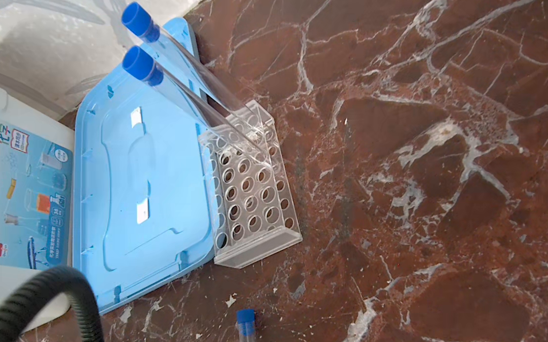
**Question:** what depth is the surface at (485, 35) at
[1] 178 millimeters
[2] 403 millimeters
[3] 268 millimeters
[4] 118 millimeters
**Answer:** 3

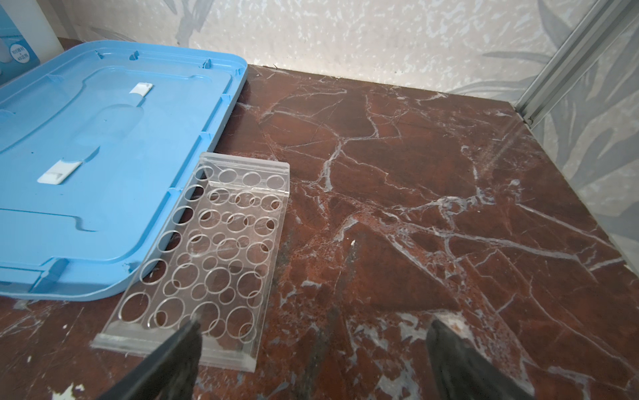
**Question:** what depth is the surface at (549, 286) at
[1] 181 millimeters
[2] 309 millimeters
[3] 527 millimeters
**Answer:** 1

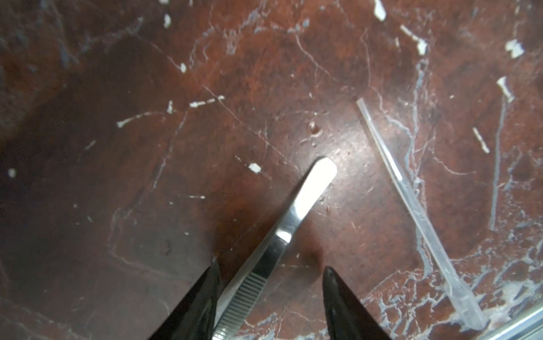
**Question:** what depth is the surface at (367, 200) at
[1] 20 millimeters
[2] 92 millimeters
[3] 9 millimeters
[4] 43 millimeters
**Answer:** 2

